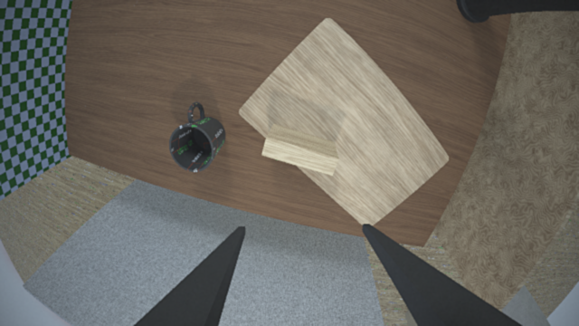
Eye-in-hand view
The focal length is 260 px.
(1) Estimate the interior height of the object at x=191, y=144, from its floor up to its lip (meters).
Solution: 0.094 m
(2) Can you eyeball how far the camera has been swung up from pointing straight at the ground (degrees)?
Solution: 23 deg
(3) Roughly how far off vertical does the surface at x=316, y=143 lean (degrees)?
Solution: 0 deg
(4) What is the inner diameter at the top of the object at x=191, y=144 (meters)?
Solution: 0.087 m
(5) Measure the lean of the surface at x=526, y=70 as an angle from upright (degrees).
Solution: 0 deg
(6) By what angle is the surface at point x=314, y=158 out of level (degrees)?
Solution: 0 deg
